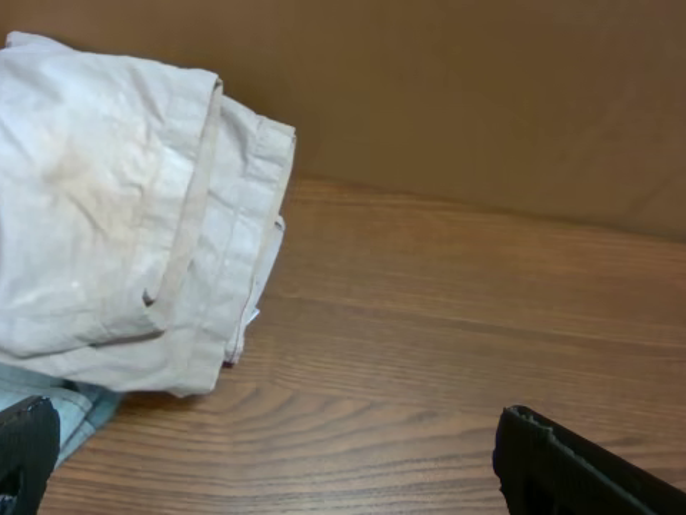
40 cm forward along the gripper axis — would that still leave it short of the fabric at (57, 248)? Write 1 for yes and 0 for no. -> 0
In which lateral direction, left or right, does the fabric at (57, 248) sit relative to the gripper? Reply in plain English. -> For the fabric at (57, 248), it's left.
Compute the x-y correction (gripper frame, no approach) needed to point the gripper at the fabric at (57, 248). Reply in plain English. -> Go 14.7 cm left and 5.6 cm down.
